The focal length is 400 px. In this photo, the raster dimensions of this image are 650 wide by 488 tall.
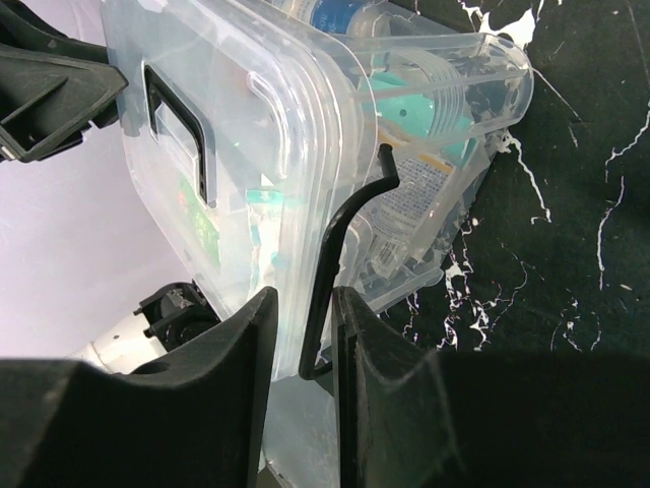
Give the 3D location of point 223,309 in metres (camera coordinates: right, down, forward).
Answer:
(-0.060, 0.036, 0.236)

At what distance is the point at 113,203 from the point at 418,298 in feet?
1.962

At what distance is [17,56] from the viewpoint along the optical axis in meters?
0.226

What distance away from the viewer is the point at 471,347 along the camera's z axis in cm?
26.6

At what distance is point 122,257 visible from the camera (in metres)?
0.724

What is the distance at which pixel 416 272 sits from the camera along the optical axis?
0.243m

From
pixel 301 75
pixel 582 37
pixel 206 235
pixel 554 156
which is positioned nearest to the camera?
pixel 301 75

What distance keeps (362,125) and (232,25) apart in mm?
52

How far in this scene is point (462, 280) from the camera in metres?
0.253

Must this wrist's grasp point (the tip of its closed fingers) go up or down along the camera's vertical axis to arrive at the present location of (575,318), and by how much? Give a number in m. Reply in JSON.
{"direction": "down", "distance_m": 0.019}

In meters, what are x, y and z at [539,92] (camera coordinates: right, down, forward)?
(0.097, -0.071, 0.180)

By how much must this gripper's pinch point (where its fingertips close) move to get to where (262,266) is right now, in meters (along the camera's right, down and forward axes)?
(-0.018, -0.009, 0.017)

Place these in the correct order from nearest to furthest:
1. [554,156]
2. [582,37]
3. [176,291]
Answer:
[582,37]
[554,156]
[176,291]

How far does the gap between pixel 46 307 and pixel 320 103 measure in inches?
29.68

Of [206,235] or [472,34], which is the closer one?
[472,34]

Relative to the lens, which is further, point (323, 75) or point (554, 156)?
point (554, 156)

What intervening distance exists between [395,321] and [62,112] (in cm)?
27.4

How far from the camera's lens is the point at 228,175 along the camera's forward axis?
16.1 centimetres

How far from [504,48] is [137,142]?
0.758ft

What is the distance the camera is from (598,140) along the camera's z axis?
16.7cm

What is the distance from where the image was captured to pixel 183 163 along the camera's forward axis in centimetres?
20.9

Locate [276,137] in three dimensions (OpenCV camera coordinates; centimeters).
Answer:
(-1.5, -3.3, 12.0)

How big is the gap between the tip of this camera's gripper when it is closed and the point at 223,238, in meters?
0.065

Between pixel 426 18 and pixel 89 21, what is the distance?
0.594 metres

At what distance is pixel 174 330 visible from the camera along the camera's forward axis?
45.7 cm

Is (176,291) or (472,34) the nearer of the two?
(472,34)

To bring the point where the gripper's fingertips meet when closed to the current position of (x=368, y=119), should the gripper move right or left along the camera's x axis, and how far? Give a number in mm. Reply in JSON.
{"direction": "right", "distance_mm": 21}
